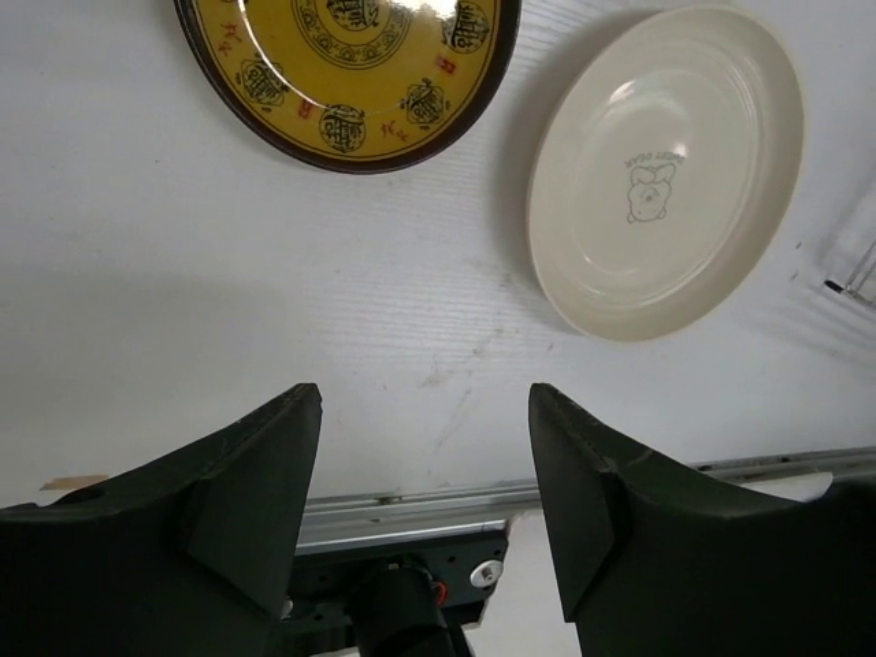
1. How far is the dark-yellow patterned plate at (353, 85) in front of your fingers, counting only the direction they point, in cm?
16.8 centimeters
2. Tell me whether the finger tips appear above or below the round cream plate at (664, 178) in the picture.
below
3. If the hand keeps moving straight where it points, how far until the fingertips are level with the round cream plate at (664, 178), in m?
0.205 meters
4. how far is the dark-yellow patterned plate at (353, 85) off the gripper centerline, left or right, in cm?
left by 3.5 centimeters
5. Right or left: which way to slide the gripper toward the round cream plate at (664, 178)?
right
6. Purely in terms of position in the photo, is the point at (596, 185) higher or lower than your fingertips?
higher
